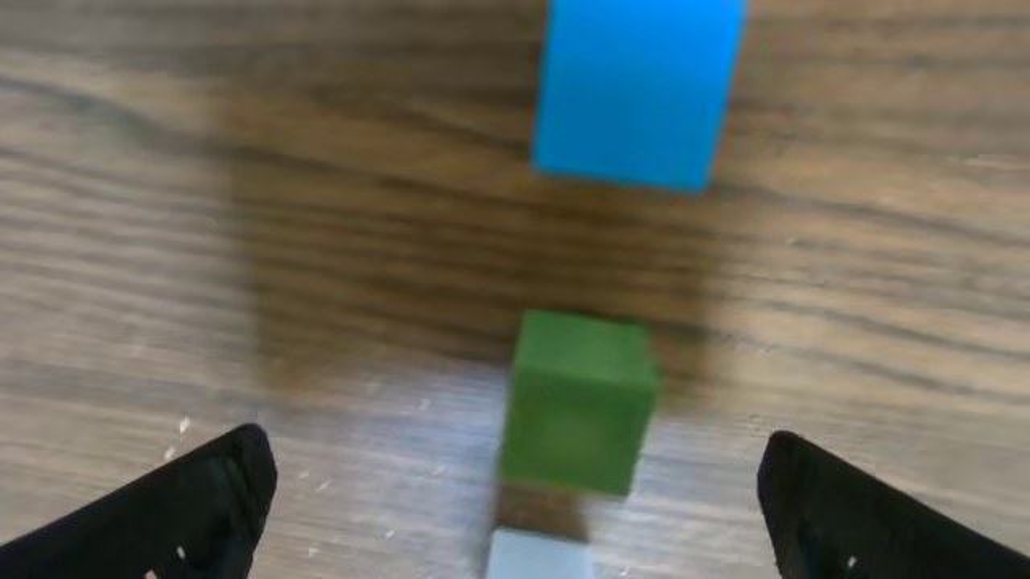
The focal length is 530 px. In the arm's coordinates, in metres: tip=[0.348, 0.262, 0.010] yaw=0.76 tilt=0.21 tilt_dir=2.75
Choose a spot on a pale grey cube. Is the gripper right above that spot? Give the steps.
Pale grey cube: pixel (539, 554)
Where the gripper would land: (514, 456)
Gap right in the image ≈ 0.005 m
Gap up in the image ≈ -0.041 m
Image right, in the arm's axes = (cos(yaw), sin(yaw)) = (cos(0.76), sin(0.76)) = (0.725, 0.689)
Image up, in the arm's axes = (-sin(yaw), cos(yaw)) = (-0.689, 0.725)
Move = gap right × image right + gap up × image up = 0.005 × (0.725, 0.689) + (-0.041) × (-0.689, 0.725) = (0.032, -0.026) m
Goal = tip + move = (0.348, 0.262) + (0.032, -0.026) = (0.380, 0.236) m
Length of the move = √(0.032² + (-0.026)²) = 0.041 m
Lined up (within 0.02 m)? 0.041 ≥ 0.02, so no
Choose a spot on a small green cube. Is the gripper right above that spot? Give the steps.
Small green cube: pixel (575, 401)
Where the gripper would land: (514, 456)
Gap right in the image ≈ 0.011 m
Gap up in the image ≈ 0.014 m
Image right, in the arm's axes = (cos(yaw), sin(yaw)) = (cos(0.76), sin(0.76)) = (0.725, 0.689)
Image up, in the arm's axes = (-sin(yaw), cos(yaw)) = (-0.689, 0.725)
Move = gap right × image right + gap up × image up = 0.011 × (0.725, 0.689) + 0.014 × (-0.689, 0.725) = (-0.002, 0.018) m
Goal = tip + move = (0.348, 0.262) + (-0.002, 0.018) = (0.346, 0.280) m
Length of the move = √((-0.002)² + 0.018²) = 0.018 m
Lined up (within 0.02 m)? 0.018 < 0.02, so yes
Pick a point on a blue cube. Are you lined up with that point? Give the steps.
Blue cube: pixel (639, 81)
Where the gripper would land: (514, 456)
Gap right in the image ≈ 0.017 m
Gap up in the image ≈ 0.066 m
Image right, in the arm's axes = (cos(yaw), sin(yaw)) = (cos(0.76), sin(0.76)) = (0.725, 0.689)
Image up, in the arm's axes = (-sin(yaw), cos(yaw)) = (-0.689, 0.725)
Move = gap right × image right + gap up × image up = 0.017 × (0.725, 0.689) + 0.066 × (-0.689, 0.725) = (-0.033, 0.060) m
Goal = tip + move = (0.348, 0.262) + (-0.033, 0.060) = (0.315, 0.322) m
Length of the move = √((-0.033)² + 0.060²) = 0.068 m
Lined up (within 0.02 m)? 0.068 ≥ 0.02, so no
